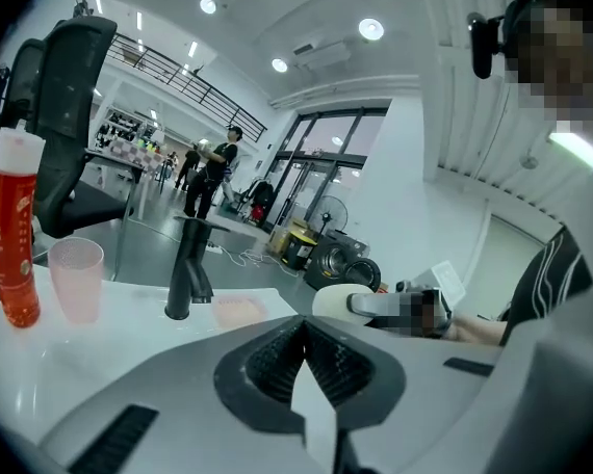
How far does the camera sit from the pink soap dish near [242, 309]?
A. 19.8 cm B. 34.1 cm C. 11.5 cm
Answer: B
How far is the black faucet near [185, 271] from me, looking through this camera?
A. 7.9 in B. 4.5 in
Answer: A
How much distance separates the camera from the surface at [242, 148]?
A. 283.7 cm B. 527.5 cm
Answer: B
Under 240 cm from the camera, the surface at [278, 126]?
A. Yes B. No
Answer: B
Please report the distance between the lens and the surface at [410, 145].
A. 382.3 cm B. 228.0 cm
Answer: B
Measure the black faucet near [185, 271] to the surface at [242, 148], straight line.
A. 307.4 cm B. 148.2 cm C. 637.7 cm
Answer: C
